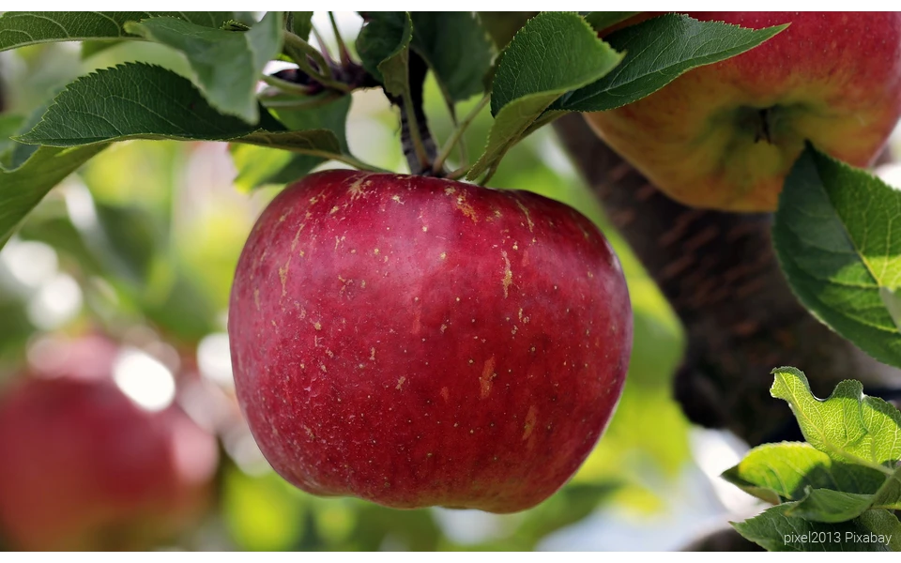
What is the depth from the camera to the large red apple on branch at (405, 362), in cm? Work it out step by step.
Edge pixels: (227, 334), (632, 334)
Real size across the view ≈ 8.3 cm
Size in the image = 632 − 227 = 405 px
Focal length ≈ 3040 px
Distance from the camera = focal length × real size / size in the image = 3040 × 8.3 / 405 = 62.3 cm
